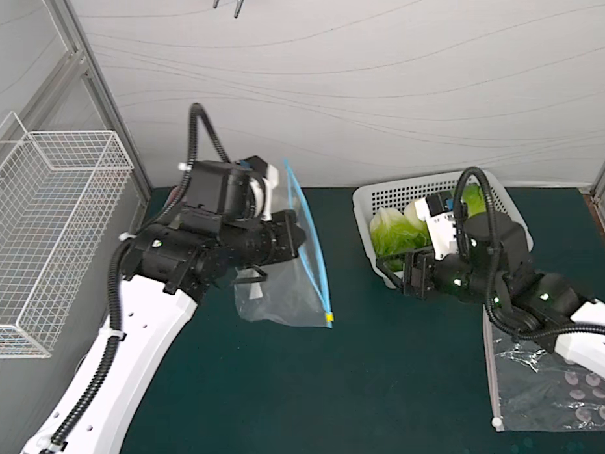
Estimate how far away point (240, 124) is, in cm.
110.6
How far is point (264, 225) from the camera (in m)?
0.625
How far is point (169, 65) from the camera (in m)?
0.985
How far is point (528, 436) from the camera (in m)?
0.849
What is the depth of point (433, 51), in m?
0.982
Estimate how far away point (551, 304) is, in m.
0.544
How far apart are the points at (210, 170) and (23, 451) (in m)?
0.301
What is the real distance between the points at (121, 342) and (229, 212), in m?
0.177
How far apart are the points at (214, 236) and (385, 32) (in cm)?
61.5
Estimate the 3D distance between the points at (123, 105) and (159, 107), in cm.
7.8
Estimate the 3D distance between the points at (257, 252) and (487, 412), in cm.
55.1
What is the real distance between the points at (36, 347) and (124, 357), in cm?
23.9
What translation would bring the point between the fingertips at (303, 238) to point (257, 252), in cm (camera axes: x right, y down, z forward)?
-4.4, 1.7, -12.8
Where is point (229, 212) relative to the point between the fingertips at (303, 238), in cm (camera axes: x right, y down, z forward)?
-6.4, -3.0, -18.6
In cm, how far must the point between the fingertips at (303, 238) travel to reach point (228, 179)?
21.5
